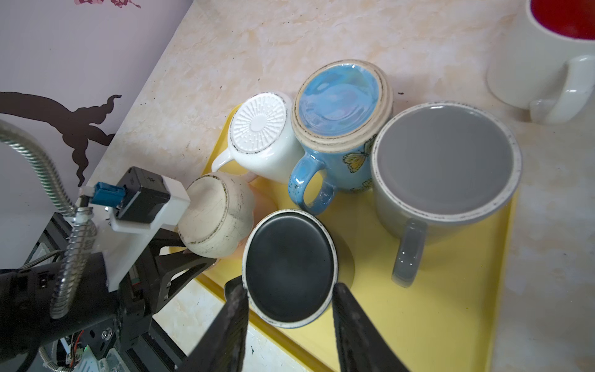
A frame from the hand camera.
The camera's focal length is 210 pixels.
Taking the cream mug near (212, 219) as the reference, is the grey mug near (444, 161) farther or closer from the camera's point of view? Return JSON. Answer: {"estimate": "closer"}
To drag the blue butterfly mug near (338, 96) across to the grey mug near (444, 161), does it go up or down in the image? Return JSON. Answer: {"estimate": "down"}
Image-space vertical direction of the white ribbed mug near (260, 126) relative to the cream mug near (212, 219): up or down? Return JSON. Answer: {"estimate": "up"}
